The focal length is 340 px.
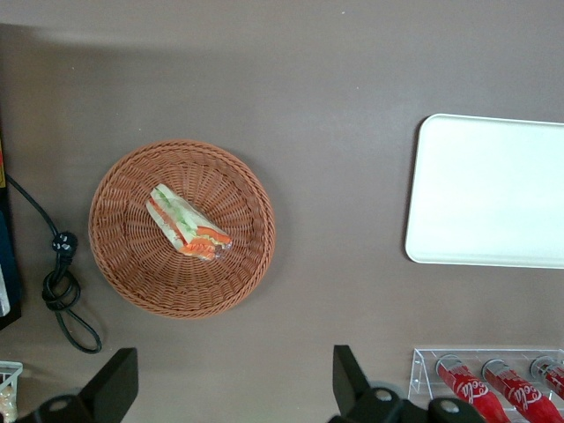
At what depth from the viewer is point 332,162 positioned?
598mm

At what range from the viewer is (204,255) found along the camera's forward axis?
0.52m

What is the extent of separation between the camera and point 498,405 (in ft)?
1.85

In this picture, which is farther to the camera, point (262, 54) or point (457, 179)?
point (457, 179)

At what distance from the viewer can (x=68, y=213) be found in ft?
1.91

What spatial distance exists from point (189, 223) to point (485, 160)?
20.63 inches

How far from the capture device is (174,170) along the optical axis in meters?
0.57

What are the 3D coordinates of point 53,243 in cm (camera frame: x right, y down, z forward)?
(-37.7, 4.5, 55.4)

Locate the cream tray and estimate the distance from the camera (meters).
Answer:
(489, 189), 0.618 meters

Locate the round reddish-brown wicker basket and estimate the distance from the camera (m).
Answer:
(123, 264), 0.569 m

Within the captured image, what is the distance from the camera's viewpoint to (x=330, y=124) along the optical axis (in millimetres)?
589

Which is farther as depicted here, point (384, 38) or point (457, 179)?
point (457, 179)

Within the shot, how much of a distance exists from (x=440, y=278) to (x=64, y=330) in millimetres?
684

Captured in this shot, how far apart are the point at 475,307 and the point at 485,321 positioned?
0.04 m

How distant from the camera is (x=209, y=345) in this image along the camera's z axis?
628mm

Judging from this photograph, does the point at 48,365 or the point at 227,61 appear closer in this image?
the point at 227,61

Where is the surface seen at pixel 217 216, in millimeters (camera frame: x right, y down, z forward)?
(-115, 0, 585)

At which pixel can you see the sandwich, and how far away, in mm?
[187, 222], 513 mm

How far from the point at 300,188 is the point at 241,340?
0.30 meters

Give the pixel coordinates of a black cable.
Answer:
(62,282)

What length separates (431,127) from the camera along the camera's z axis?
1.958 ft
